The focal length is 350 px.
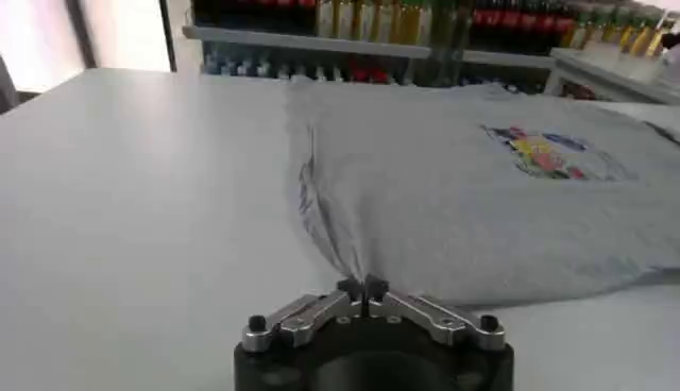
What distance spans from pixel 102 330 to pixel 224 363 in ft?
0.23

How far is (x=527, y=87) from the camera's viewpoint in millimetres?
1502

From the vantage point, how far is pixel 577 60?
42.70 inches

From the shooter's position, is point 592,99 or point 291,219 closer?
point 291,219

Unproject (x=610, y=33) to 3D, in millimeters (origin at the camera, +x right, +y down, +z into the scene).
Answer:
(1041, -644, 1345)

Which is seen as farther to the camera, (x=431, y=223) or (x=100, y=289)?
(x=431, y=223)

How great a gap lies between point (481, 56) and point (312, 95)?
1.04 metres

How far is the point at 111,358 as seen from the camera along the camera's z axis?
17.5cm

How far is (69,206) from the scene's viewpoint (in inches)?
10.48

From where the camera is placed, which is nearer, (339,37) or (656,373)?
(656,373)

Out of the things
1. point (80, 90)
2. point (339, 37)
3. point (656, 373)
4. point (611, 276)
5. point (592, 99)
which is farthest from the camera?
point (592, 99)

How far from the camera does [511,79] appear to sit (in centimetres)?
155.3

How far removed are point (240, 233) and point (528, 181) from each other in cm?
29.7

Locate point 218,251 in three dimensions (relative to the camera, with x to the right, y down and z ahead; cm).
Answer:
(-8.6, 3.6, 24.4)

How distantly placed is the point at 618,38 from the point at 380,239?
1651mm

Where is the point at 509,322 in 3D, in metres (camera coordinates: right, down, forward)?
(0.106, 0.077, 0.219)

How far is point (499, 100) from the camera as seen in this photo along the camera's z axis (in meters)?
0.60

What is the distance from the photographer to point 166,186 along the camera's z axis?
0.989 ft

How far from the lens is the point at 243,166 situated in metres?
0.34

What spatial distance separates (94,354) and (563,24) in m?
1.67

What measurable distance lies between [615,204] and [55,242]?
0.48 meters

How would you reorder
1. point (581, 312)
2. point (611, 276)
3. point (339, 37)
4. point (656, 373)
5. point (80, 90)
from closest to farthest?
1. point (656, 373)
2. point (581, 312)
3. point (611, 276)
4. point (80, 90)
5. point (339, 37)

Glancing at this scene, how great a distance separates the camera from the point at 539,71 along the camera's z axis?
5.120 ft
